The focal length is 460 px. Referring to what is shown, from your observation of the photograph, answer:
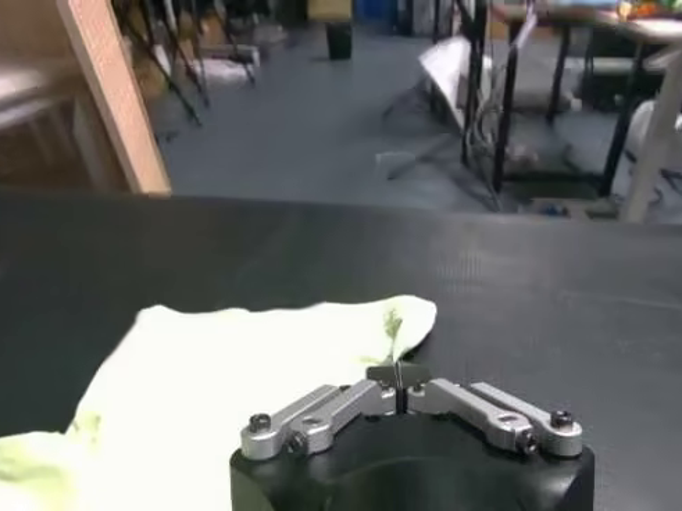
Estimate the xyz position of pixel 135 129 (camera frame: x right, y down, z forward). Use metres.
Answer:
(-0.472, -0.289, 1.090)

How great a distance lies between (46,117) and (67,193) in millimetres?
740

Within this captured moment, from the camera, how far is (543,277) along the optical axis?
27.7 centimetres

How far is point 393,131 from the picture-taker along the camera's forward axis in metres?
2.89

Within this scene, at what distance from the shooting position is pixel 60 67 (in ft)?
3.11

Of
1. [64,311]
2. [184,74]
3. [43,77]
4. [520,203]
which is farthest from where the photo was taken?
[184,74]

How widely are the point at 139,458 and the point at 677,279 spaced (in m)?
0.32

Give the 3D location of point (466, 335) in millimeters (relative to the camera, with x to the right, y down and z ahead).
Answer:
(68, 43, 242)

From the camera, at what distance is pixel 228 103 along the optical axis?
11.826 ft

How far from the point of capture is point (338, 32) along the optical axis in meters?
4.67

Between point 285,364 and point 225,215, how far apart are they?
160 mm

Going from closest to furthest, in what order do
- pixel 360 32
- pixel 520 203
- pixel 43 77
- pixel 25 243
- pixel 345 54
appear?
pixel 25 243, pixel 43 77, pixel 520 203, pixel 345 54, pixel 360 32

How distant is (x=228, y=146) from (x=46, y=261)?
8.701 feet

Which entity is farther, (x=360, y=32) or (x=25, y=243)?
(x=360, y=32)

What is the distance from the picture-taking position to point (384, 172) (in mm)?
2381

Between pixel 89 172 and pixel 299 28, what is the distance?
6165 millimetres

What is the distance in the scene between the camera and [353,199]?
2.16 m

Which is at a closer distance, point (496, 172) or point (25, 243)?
point (25, 243)

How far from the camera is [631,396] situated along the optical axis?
20.1 cm

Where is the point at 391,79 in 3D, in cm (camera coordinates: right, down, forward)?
(43.8, -152.2, 396.4)

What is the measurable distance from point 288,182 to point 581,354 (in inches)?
87.43

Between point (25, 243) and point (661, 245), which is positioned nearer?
point (661, 245)

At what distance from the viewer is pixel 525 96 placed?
3.10 meters
